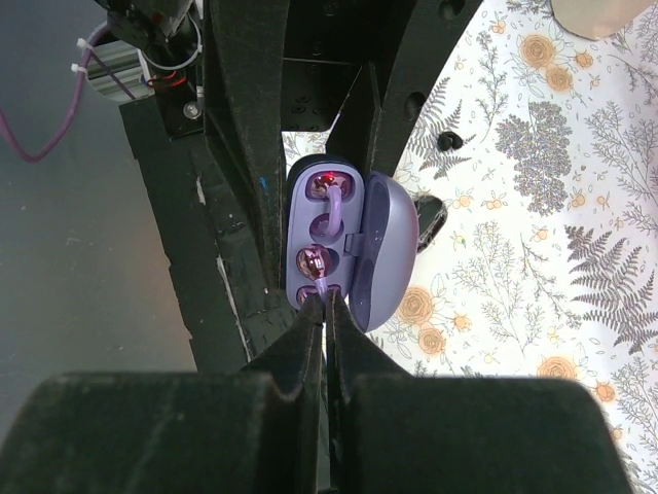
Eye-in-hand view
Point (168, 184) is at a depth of 43.9 cm.
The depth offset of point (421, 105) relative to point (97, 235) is -28.7 cm.
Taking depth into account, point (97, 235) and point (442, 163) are 38.6 cm apart.
